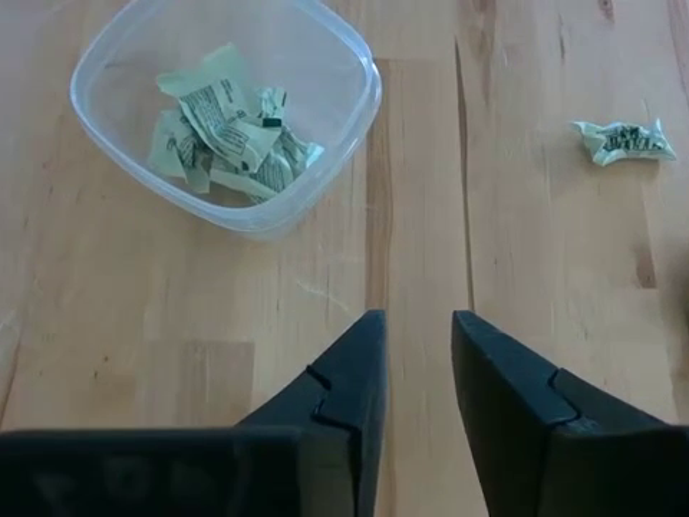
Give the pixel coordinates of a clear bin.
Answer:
(223, 106)

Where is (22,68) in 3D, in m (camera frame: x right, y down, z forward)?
(-0.140, -0.083, 0.215)

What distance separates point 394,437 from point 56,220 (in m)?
0.16

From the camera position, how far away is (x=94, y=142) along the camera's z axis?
20.7cm

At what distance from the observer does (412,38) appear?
0.22 m

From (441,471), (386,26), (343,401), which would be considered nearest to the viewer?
(343,401)

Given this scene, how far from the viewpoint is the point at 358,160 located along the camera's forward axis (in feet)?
0.68

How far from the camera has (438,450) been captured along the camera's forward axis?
0.583 ft

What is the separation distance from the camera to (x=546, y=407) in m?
0.06

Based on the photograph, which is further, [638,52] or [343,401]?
[638,52]

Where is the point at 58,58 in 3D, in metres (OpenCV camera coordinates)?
(-0.126, -0.089, 0.216)

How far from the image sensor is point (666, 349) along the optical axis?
188mm

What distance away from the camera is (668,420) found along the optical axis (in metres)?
0.18

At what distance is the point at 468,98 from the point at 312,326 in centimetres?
12.8

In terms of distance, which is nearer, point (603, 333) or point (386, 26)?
point (603, 333)

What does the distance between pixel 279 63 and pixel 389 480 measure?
173 mm

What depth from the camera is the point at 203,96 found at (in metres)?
0.18

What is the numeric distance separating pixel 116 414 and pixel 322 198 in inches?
4.48
